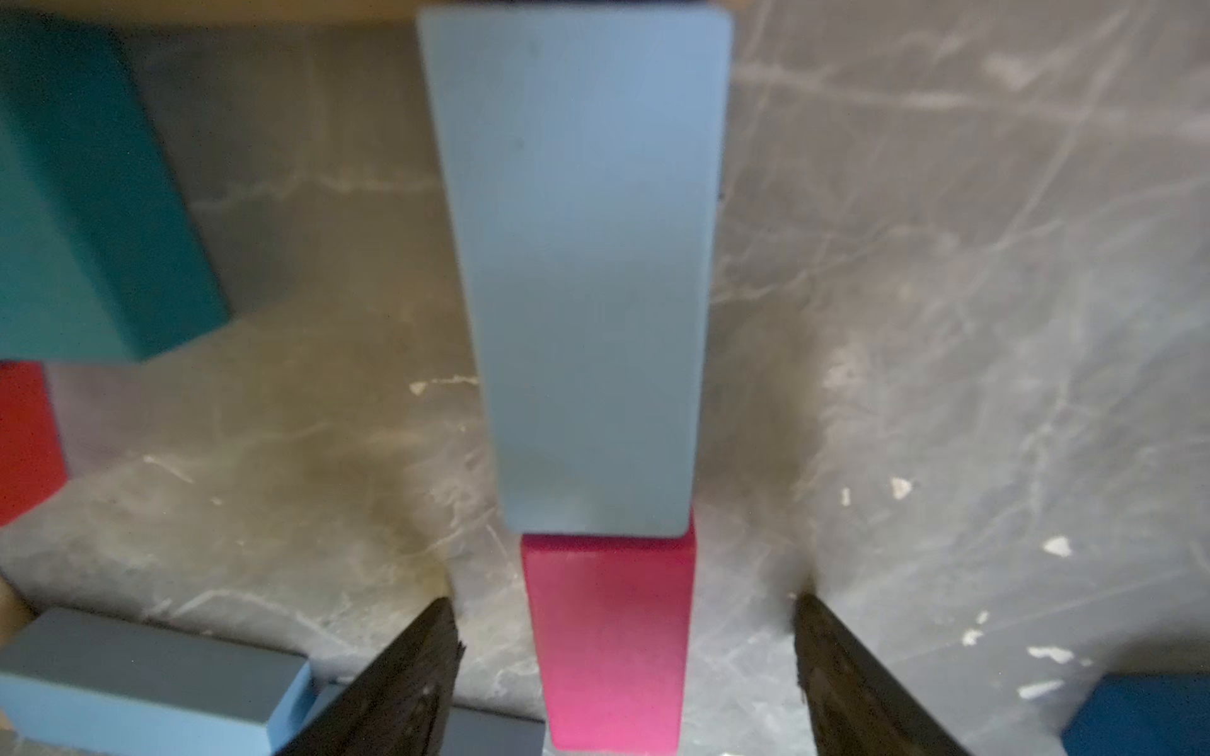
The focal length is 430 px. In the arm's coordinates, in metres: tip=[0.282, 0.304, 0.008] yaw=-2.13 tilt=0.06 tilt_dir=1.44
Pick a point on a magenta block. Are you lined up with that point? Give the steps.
Magenta block: pixel (611, 589)
Going straight down, the gripper lands at: (610, 619)
Offset right in the picture ≈ 0.001 m
Offset up in the picture ≈ 0.028 m
Picture right, in the arm's axes = (cos(yaw), sin(yaw)) = (cos(-2.13), sin(-2.13)) = (-0.531, -0.848)
Picture up, in the arm's axes = (-sin(yaw), cos(yaw)) = (0.848, -0.531)
Move = offset right × picture right + offset up × picture up = 0.001 × (-0.531, -0.848) + 0.028 × (0.848, -0.531) = (0.023, -0.016) m
Target = tip + move = (0.282, 0.304) + (0.023, -0.016) = (0.305, 0.288) m
Length of the move = √(0.023² + (-0.016)²) = 0.028 m
Lined up (within 0.02 m)? 0.028 ≥ 0.02, so no
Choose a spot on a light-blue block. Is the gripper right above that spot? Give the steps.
Light-blue block: pixel (107, 686)
Going straight down, the gripper lands at: (610, 619)
Offset right in the picture ≈ -0.112 m
Offset up in the picture ≈ -0.013 m
Picture right, in the arm's axes = (cos(yaw), sin(yaw)) = (cos(-2.13), sin(-2.13)) = (-0.531, -0.848)
Picture up, in the arm's axes = (-sin(yaw), cos(yaw)) = (0.848, -0.531)
Move = offset right × picture right + offset up × picture up = -0.112 × (-0.531, -0.848) + (-0.013) × (0.848, -0.531) = (0.048, 0.102) m
Target = tip + move = (0.282, 0.304) + (0.048, 0.102) = (0.330, 0.406) m
Length of the move = √(0.048² + 0.102²) = 0.113 m
Lined up (within 0.02 m)? 0.113 ≥ 0.02, so no
